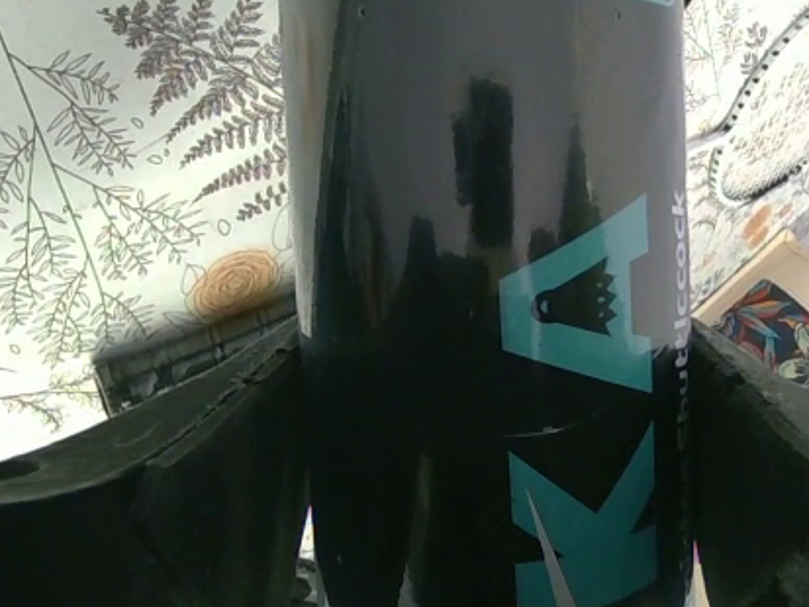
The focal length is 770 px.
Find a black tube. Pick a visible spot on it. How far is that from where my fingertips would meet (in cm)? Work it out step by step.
Where the fingertips would meet: pixel (498, 325), depth: about 14.9 cm
Black tube: pixel (486, 83), depth: about 9.7 cm
Ahead = object depth - fingertip depth = 9.7 - 14.9 = -5.2 cm
Right of the fingertips: about -0.1 cm
Down from the fingertips: about -3.7 cm
Distance = sqrt(ahead^2 + right^2 + down^2) = sqrt((-5.2)^2 + (-0.1)^2 + (-3.7)^2) = 6.4 cm
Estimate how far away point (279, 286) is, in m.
0.345
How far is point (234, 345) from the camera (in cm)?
32.7
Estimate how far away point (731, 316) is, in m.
0.754
